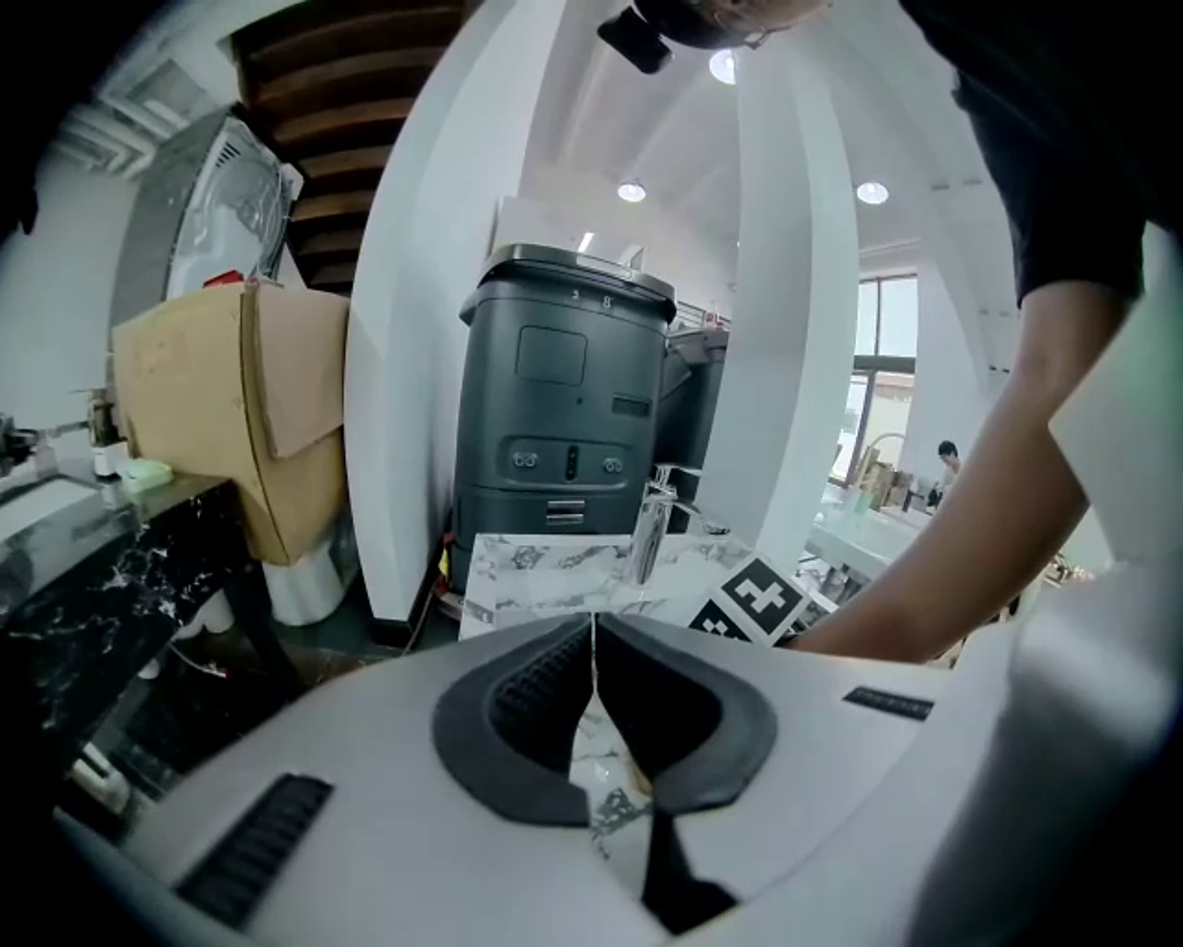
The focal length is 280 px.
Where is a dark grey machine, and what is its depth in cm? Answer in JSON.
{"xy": [564, 417], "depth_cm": 65.7}
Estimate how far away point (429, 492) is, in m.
0.849
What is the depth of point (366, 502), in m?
0.512
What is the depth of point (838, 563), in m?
0.563
